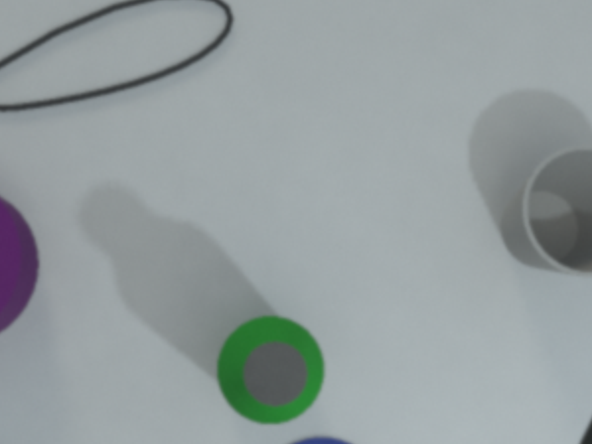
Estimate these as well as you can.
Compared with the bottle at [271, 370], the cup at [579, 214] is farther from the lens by 19.7 centimeters.
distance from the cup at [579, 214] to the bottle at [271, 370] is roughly 29.7 centimeters
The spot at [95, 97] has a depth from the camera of 58.0 centimeters.
